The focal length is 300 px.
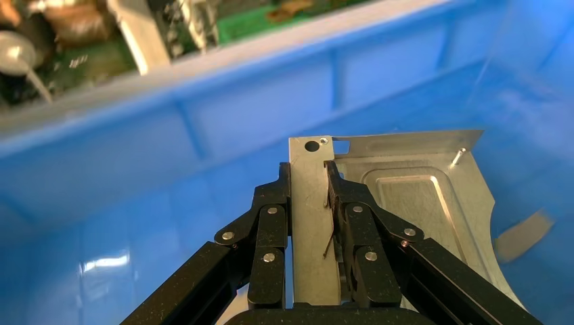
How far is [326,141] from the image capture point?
0.178 meters

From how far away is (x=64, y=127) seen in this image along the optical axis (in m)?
0.201
